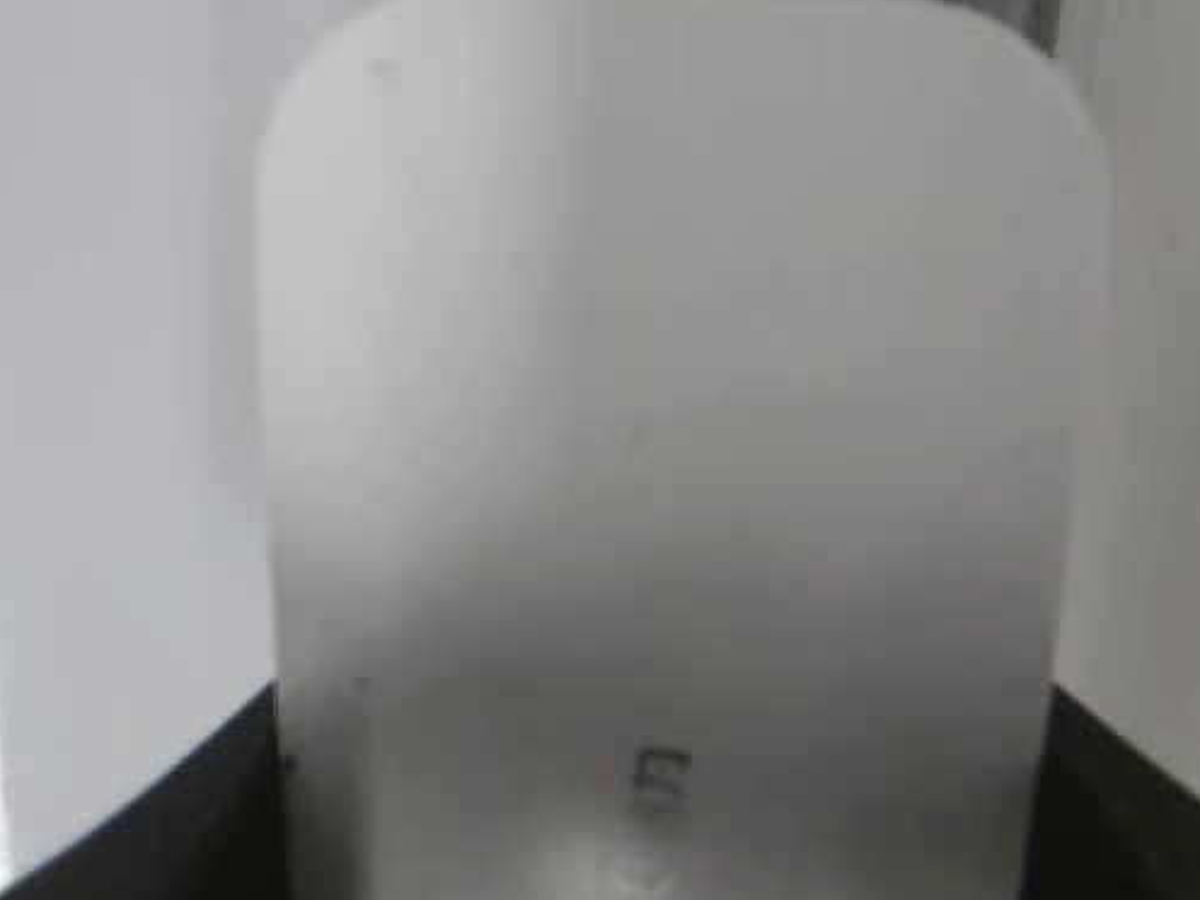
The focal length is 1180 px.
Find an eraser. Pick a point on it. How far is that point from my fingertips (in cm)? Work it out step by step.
Where the fingertips would meet: at (647, 727), depth ≈ 12.1 cm
Eraser: at (678, 477), depth ≈ 8.5 cm
Ahead = object depth − fingertip depth = 8.5 − 12.1 = -3.6 cm
Right of the fingertips ≈ 0.3 cm
Down from the fingertips ≈ -2.6 cm
Straight-line distance = √(ahead² + right² + down²) = √((-3.6)² + 0.3² + (-2.6)²) = 4.5 cm
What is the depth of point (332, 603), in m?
0.087
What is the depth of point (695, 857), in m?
0.092
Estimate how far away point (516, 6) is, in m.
0.078
